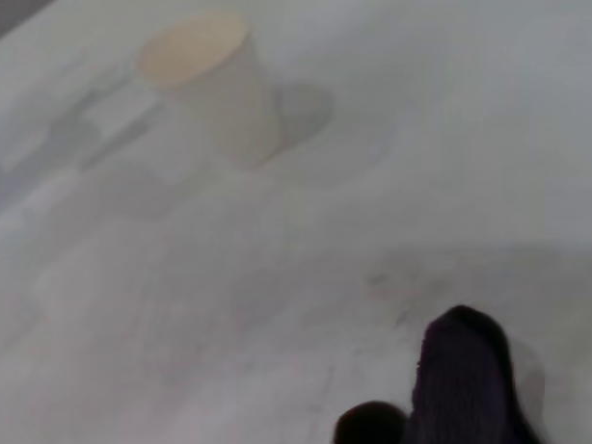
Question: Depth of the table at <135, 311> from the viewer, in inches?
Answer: 13.5 in

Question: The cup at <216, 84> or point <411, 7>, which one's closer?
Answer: the cup at <216, 84>

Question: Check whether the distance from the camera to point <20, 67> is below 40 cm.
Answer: no

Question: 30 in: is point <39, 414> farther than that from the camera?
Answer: no

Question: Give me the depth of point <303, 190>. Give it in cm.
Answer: 35.7 cm

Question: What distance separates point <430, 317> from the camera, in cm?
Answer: 27.4 cm

